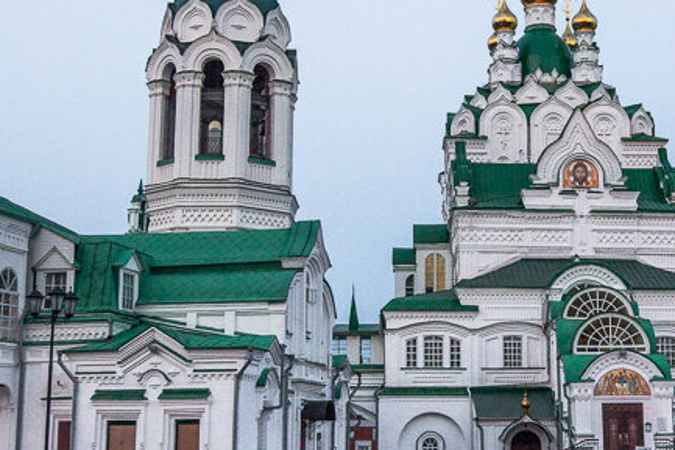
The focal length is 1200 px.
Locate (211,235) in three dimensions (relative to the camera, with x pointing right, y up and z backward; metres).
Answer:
(-4.64, -0.39, -44.69)

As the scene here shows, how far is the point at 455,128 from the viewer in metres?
60.6

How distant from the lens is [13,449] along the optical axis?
130 ft

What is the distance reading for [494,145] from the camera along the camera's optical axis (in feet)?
196

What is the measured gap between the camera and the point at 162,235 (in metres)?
45.4

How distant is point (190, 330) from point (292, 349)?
431cm

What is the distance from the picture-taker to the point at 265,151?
5015 centimetres

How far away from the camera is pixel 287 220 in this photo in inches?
1934

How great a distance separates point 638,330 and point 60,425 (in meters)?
21.4

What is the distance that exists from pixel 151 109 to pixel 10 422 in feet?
52.4

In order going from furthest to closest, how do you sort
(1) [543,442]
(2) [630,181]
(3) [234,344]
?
(2) [630,181]
(1) [543,442]
(3) [234,344]

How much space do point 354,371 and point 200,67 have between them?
1412 centimetres

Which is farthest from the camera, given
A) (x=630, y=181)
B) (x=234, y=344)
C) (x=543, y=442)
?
(x=630, y=181)

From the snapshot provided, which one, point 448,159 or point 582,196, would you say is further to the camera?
point 448,159

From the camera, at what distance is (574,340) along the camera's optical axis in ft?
149

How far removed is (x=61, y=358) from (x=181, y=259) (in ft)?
24.2

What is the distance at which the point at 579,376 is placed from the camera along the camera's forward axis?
4302 cm

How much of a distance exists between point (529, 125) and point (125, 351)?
2885 cm

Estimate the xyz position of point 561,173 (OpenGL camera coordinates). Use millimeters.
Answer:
(9827, 2251, -51843)

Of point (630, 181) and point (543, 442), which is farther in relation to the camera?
point (630, 181)

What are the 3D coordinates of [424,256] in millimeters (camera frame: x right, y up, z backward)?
(4196, -1488, -57205)

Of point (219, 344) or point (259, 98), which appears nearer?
point (219, 344)

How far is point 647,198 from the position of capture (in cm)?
5470
